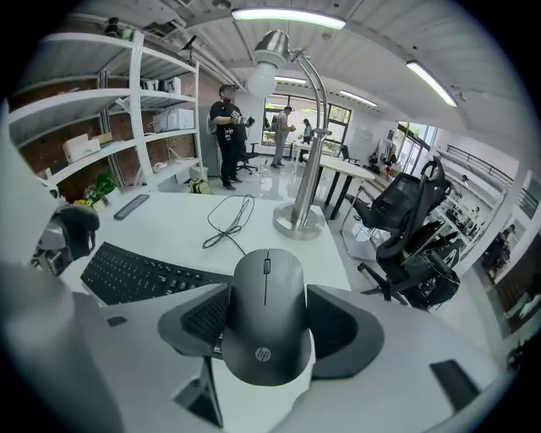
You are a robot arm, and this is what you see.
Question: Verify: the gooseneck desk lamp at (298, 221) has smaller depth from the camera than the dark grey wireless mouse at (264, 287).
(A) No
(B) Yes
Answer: (A)

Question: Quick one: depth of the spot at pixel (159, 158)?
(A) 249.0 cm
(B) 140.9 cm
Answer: (B)

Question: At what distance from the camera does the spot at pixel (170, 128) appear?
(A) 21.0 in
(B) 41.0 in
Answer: (B)

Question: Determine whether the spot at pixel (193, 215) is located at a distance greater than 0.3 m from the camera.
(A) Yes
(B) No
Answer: (A)

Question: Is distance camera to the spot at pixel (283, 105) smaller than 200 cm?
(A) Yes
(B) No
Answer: (B)

